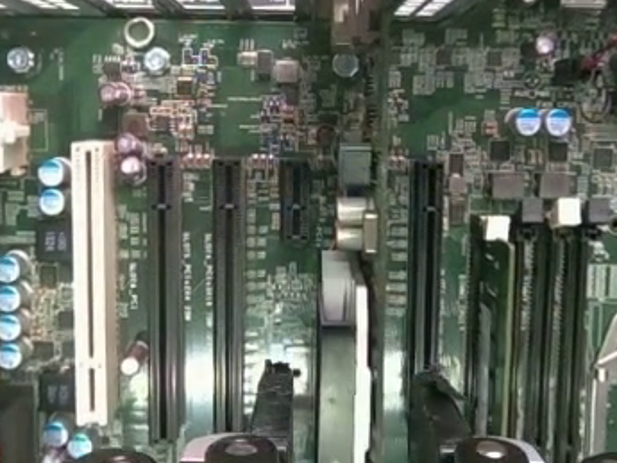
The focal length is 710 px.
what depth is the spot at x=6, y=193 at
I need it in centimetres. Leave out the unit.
22.0

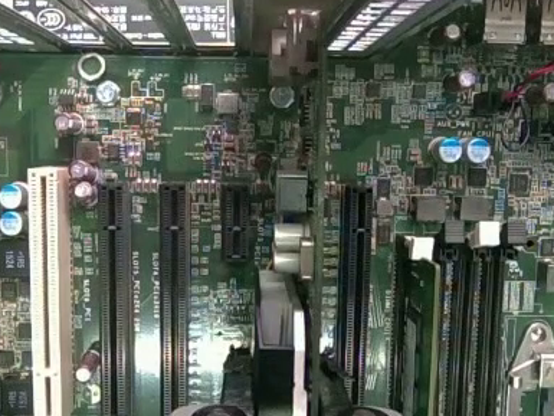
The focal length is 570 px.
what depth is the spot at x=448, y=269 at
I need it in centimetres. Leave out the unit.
19.8

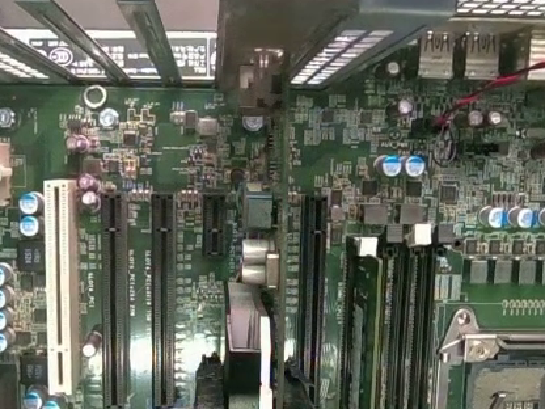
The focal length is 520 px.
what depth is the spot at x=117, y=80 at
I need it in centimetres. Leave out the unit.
19.9

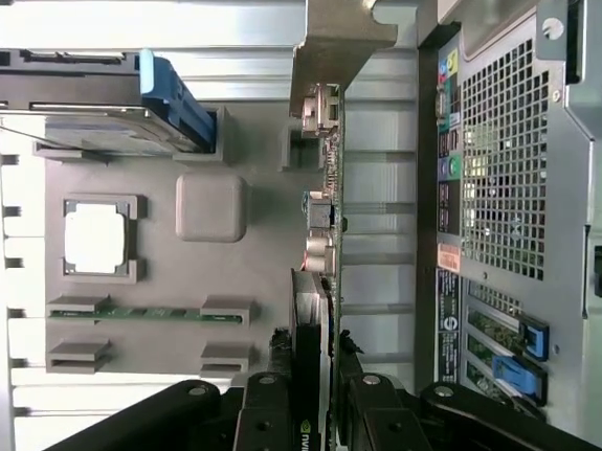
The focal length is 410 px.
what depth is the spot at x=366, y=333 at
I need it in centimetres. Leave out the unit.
32.8

